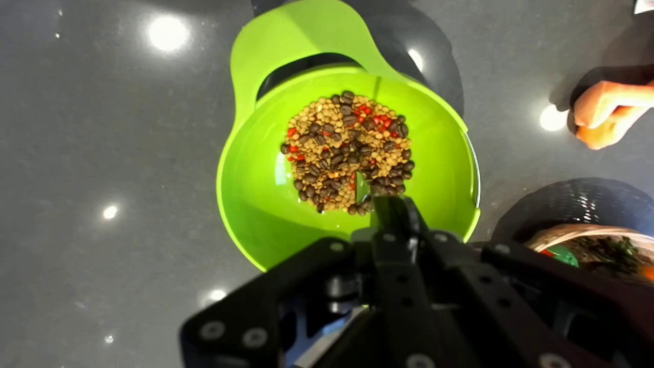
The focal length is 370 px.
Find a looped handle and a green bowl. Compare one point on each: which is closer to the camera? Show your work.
Looped handle: at (312, 27), depth ~ 21.2 cm
Green bowl: at (276, 224), depth ~ 33.7 cm
Depths: 21.2 < 33.7
Closer to the camera: looped handle
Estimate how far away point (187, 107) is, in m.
0.33
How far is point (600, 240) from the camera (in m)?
0.35
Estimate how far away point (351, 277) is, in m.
0.12
